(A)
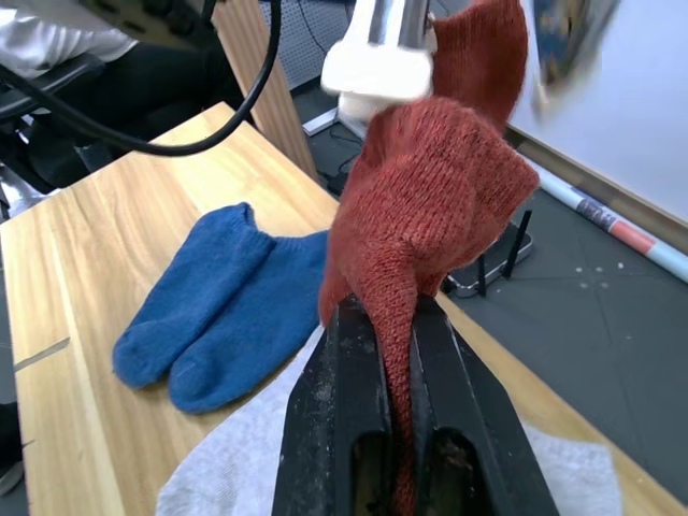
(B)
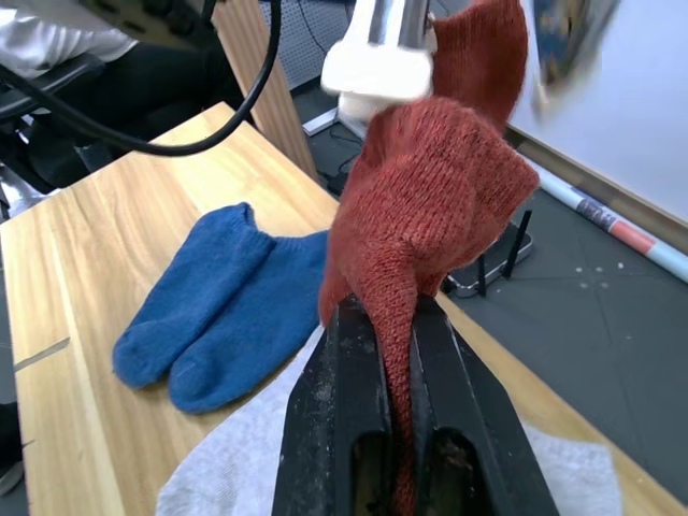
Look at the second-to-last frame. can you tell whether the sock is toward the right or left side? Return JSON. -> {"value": "left"}
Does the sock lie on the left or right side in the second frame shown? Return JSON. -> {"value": "left"}
